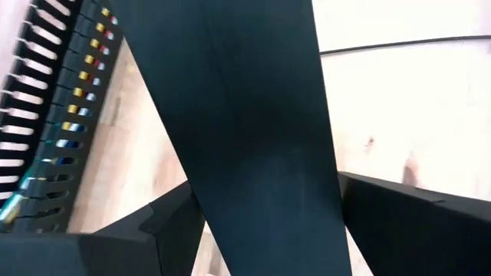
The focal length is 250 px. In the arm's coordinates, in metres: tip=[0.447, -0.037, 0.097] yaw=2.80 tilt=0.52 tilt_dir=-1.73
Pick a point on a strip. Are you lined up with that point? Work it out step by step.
Strip: at (245, 138)
Going straight down, the gripper lands at: (270, 181)
Error right in the image ≈ -0.007 m
Error up in the image ≈ 0.013 m
Image right, in the arm's axes = (cos(yaw), sin(yaw)) = (cos(2.80), sin(2.80)) = (-0.942, 0.335)
Image up, in the arm's axes = (-sin(yaw), cos(yaw)) = (-0.335, -0.942)
Move = error right × image right + error up × image up = -0.007 × (-0.942, 0.335) + 0.013 × (-0.335, -0.942) = (0.002, -0.015) m
Goal = tip + move = (0.447, -0.037) + (0.002, -0.015) = (0.449, -0.052) m
Distance to move = √(0.002² + (-0.015)²) = 0.015 m
Lined up (within 0.02 m)? 0.015 < 0.02, so yes
